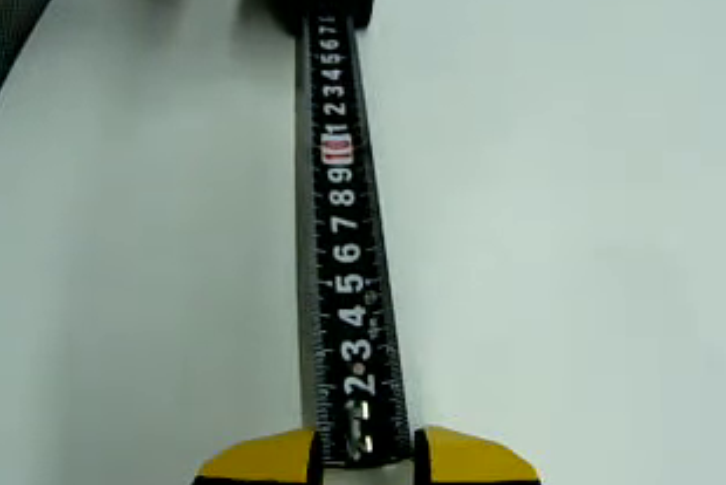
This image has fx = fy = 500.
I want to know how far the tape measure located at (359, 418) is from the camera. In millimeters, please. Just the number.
112

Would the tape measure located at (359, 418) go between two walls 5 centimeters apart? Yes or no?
Yes

